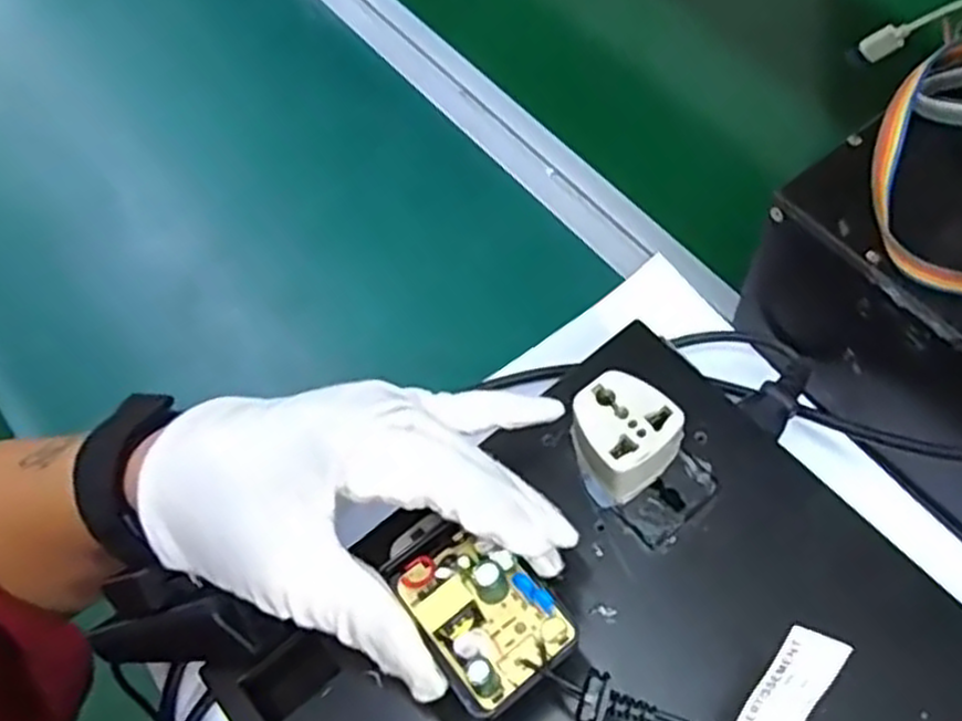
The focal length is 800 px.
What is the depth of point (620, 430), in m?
0.30
